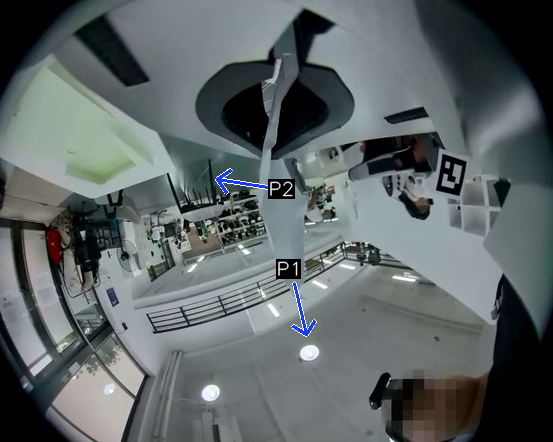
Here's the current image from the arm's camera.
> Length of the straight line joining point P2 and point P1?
5.68 m
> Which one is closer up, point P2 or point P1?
point P2
